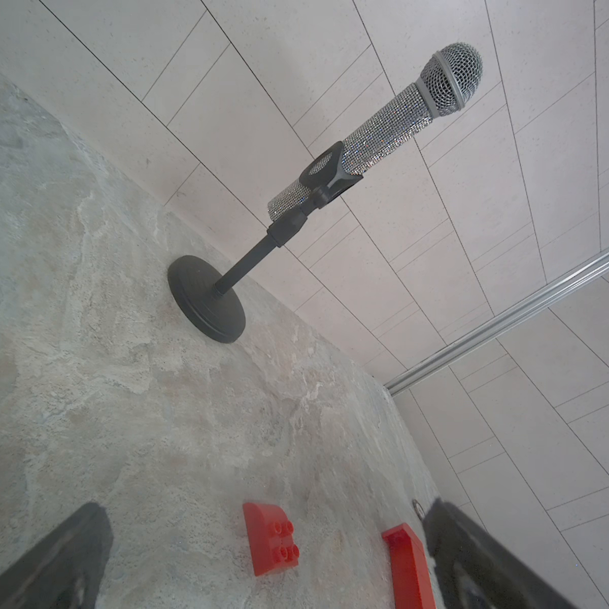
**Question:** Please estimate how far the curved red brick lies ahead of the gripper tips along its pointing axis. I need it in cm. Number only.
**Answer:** 9

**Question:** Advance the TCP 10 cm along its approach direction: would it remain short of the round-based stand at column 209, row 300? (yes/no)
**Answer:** yes

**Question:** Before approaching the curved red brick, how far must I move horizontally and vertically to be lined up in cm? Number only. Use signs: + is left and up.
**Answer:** (0, -16)

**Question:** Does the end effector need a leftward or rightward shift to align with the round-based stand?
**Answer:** left

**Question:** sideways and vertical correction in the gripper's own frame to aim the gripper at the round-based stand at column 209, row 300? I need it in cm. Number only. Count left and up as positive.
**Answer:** (7, -6)

